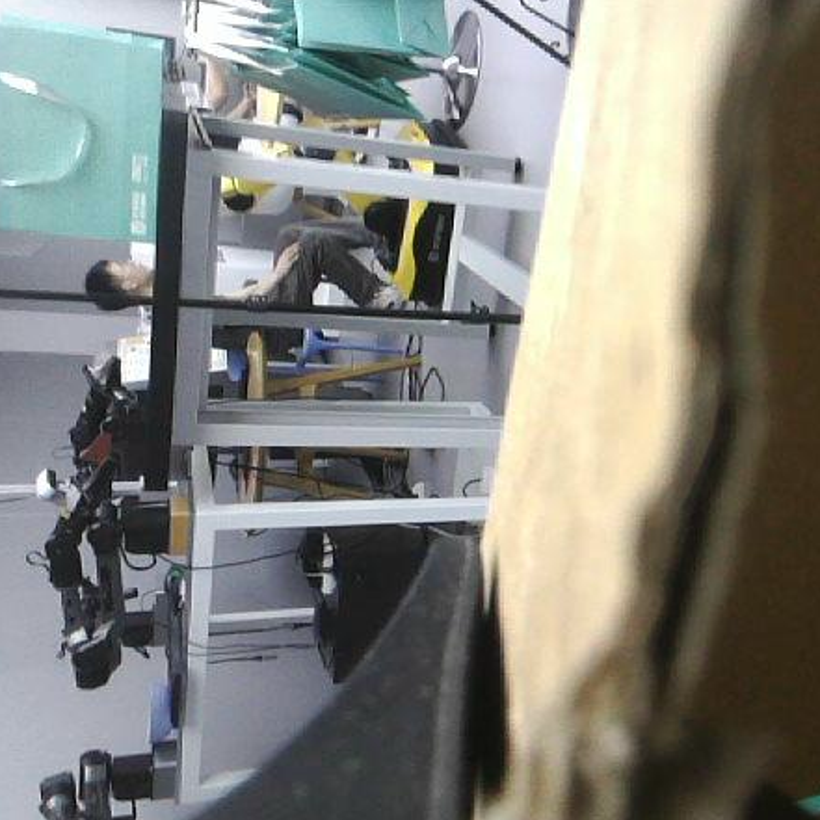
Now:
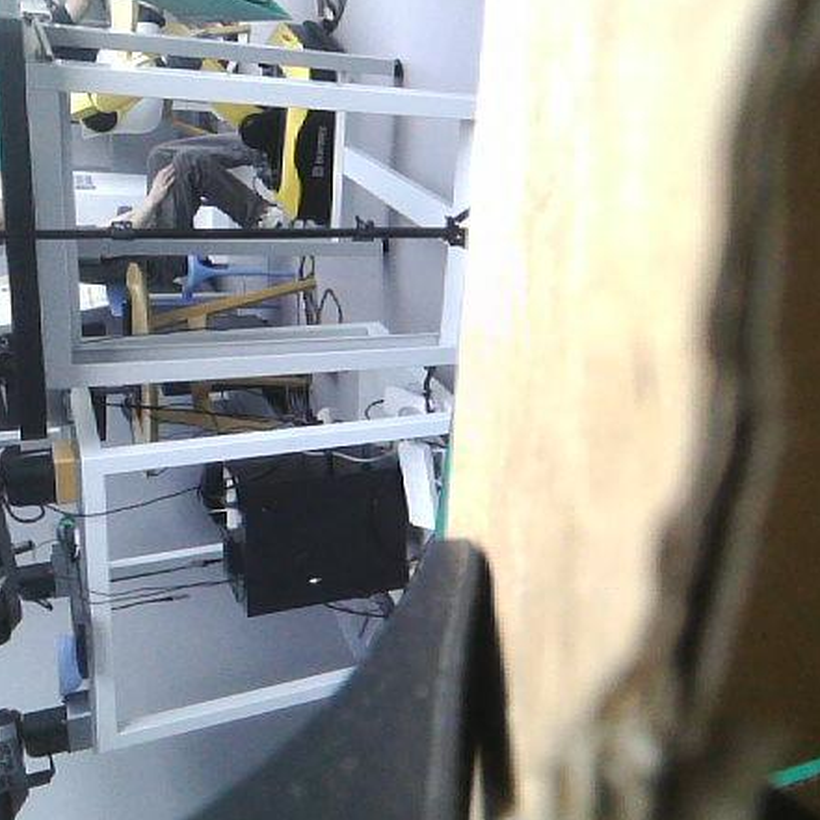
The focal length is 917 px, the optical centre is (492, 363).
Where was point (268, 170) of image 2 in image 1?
[387, 253]
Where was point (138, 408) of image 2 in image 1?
[246, 468]
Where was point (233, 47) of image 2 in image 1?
[364, 140]
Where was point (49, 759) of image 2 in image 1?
[132, 804]
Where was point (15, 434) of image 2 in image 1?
[137, 484]
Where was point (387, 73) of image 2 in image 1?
[507, 170]
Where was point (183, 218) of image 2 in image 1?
[303, 293]
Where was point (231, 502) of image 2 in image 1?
[327, 568]
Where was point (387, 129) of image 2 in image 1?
[503, 221]
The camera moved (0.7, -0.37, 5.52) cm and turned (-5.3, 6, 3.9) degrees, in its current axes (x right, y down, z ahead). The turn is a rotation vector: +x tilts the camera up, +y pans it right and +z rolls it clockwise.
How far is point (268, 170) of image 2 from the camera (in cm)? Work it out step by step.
Same point in image 1: (387, 253)
Lens distortion: small
Corrected for the turn = (387, 253) rotated by (5.3, -6, -3.9) degrees = (275, 174)
Disparity in x = 275 - 268 = 7 px, too small to triangulate
Depth ~ 364.5 cm
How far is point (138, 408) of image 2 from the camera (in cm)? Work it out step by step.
Same point in image 1: (246, 468)
Lens distortion: small
Corrected for the turn = (246, 468) rotated by (5.3, -6, -3.9) degrees = (147, 405)
Disparity in x = 147 - 138 = 9 px, too small to triangulate
Depth ~ 341.1 cm
